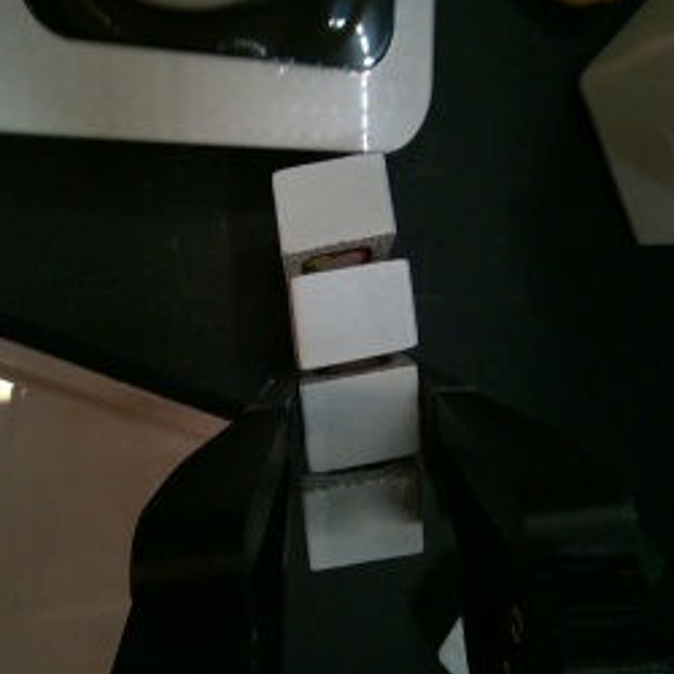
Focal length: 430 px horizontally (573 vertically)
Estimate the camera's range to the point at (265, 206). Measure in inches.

about 6.8 in

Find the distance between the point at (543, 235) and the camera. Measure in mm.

about 211 mm

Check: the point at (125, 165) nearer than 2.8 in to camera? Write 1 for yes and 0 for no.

0

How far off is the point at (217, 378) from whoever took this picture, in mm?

about 173 mm

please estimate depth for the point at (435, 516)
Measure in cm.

about 20.5 cm

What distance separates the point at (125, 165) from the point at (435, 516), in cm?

about 17.7 cm

